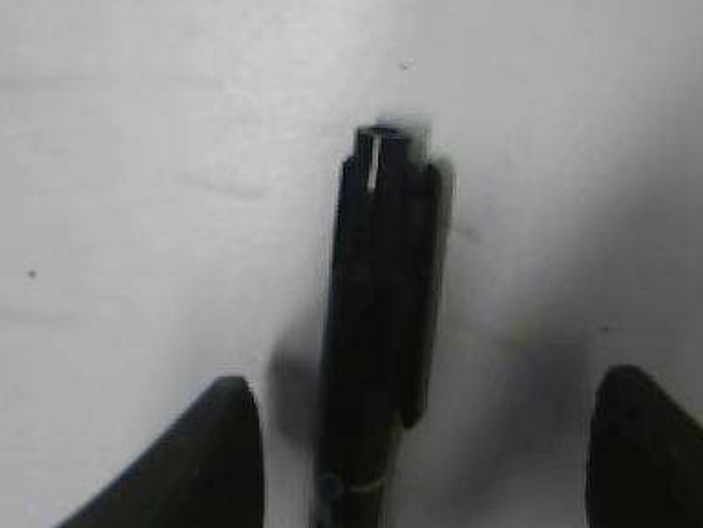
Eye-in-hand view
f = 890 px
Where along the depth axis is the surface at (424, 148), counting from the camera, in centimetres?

In camera coordinates, the surface at (424, 148) has a depth of 11.0 cm.

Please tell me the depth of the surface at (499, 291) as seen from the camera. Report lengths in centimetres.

In this image, the depth of the surface at (499, 291) is roughly 11.4 cm.

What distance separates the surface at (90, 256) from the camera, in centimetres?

The estimated depth of the surface at (90, 256) from the camera is 12.2 cm.

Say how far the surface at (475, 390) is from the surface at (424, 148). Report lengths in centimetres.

The vector from the surface at (475, 390) to the surface at (424, 148) has a length of 3.3 cm.

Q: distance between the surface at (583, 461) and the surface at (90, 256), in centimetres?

The real-world distance between the surface at (583, 461) and the surface at (90, 256) is approximately 7.1 cm.

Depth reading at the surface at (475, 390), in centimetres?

The depth of the surface at (475, 390) is 11.9 cm.

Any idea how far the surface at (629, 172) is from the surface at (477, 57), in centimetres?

A string stretched from the surface at (629, 172) to the surface at (477, 57) would measure 2.3 cm.

